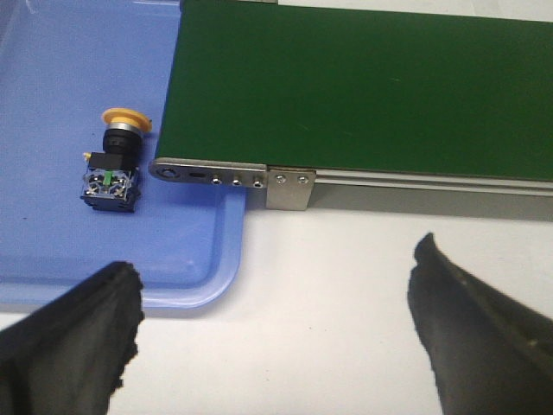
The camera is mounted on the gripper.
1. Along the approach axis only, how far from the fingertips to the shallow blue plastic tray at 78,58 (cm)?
The forward offset of the shallow blue plastic tray at 78,58 from the gripper's fingertips along the gripper's axis is 31.8 cm.
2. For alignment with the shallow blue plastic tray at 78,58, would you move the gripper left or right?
Horizontally, the shallow blue plastic tray at 78,58 is offset from the gripper to the left.
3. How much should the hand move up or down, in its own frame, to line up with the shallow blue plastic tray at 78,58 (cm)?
For the arm to point straight at the shallow blue plastic tray at 78,58, its up/down shift in gripper coordinates is 4.7 cm up.
